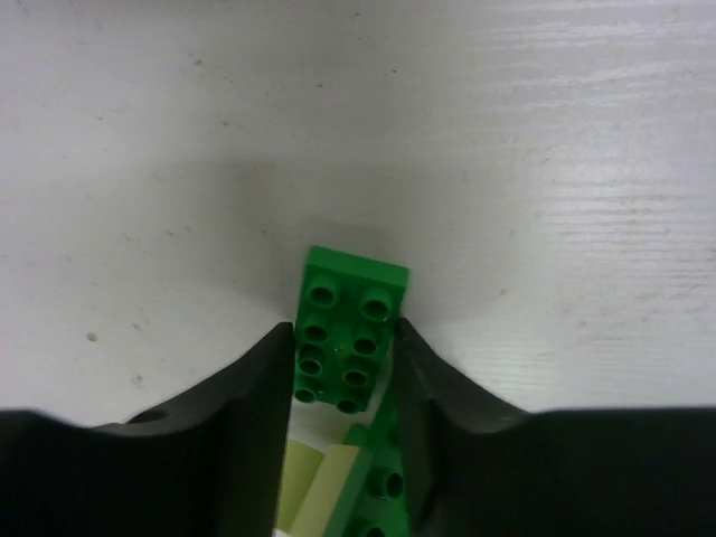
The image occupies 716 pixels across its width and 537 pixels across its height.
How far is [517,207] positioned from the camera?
0.118 m

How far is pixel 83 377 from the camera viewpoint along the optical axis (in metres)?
0.199

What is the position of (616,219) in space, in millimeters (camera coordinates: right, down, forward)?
(68, -14, 116)

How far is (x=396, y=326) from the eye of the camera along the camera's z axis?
0.135m

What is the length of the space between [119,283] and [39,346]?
6.6 centimetres

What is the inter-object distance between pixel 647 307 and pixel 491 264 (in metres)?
0.049

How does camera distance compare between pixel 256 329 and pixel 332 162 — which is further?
pixel 256 329

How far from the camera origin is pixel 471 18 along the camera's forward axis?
0.308 feet

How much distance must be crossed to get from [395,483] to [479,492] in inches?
3.61

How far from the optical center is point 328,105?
0.110m

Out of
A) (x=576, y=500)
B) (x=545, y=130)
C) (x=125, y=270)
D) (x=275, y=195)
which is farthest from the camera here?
(x=125, y=270)

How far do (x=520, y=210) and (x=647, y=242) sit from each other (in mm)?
35

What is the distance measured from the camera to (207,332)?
0.167m

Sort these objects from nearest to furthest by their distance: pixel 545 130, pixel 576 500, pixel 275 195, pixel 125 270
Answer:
pixel 576 500
pixel 545 130
pixel 275 195
pixel 125 270

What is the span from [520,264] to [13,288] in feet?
0.608

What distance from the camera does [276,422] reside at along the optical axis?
10.9cm

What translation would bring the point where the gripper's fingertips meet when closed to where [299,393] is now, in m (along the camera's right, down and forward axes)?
(-0.017, 0.024, 0.009)

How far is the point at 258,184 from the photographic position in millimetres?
126

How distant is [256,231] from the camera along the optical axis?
0.136 meters

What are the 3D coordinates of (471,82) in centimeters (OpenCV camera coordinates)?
(2.6, -4.4, 10.2)

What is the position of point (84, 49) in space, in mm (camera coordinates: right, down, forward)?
(-70, -56, 110)

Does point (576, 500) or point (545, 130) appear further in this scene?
point (545, 130)

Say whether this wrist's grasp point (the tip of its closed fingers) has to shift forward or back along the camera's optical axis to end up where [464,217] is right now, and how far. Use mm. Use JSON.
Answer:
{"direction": "back", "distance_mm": 27}

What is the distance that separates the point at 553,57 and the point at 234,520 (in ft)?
0.368

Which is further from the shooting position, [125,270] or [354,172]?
[125,270]

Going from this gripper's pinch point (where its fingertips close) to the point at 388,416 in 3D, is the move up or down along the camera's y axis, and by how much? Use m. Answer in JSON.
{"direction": "down", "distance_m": 0.029}

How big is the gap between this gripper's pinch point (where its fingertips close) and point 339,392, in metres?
0.024
